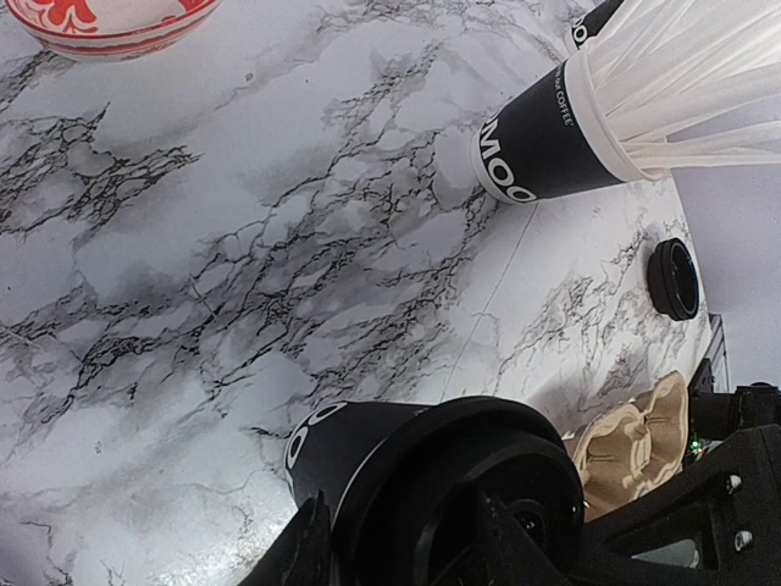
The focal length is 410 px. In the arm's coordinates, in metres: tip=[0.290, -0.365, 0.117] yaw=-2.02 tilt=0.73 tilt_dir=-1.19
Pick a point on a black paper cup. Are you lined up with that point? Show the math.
Black paper cup: pixel (549, 147)
Spot straight below the gripper: (402, 515)
Gap right in the image: about 0.125 m
Gap up in the image: about 0.147 m
Image right, in the arm's axes = (cos(yaw), sin(yaw)) = (cos(-2.02), sin(-2.02)) = (-0.434, -0.901)
Image up, in the arm's axes = (-sin(yaw), cos(yaw)) = (0.901, -0.434)
Move = gap right * image right + gap up * image up = 0.125 * (-0.434, -0.901) + 0.147 * (0.901, -0.434) = (0.078, -0.176) m
New position = tip + move = (0.290, -0.365) + (0.078, -0.176) = (0.368, -0.541) m
Length of the move = sqrt(0.078^2 + (-0.176)^2) = 0.193 m
Lined up (within 0.02 m)? 0.193 >= 0.02, so no
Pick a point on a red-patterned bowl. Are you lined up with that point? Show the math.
Red-patterned bowl: pixel (131, 17)
Spot straight below the gripper: (402, 515)
Gap right in the image: about -0.099 m
Gap up in the image: about 0.207 m
Image right, in the arm's axes = (cos(yaw), sin(yaw)) = (cos(-2.02), sin(-2.02)) = (-0.434, -0.901)
Image up, in the arm's axes = (-sin(yaw), cos(yaw)) = (0.901, -0.434)
Move = gap right * image right + gap up * image up = -0.099 * (-0.434, -0.901) + 0.207 * (0.901, -0.434) = (0.229, -0.001) m
New position = tip + move = (0.290, -0.365) + (0.229, -0.001) = (0.519, -0.366) m
Length of the move = sqrt(0.229^2 + (-0.001)^2) = 0.229 m
Lined up (within 0.02 m)? 0.229 >= 0.02, so no
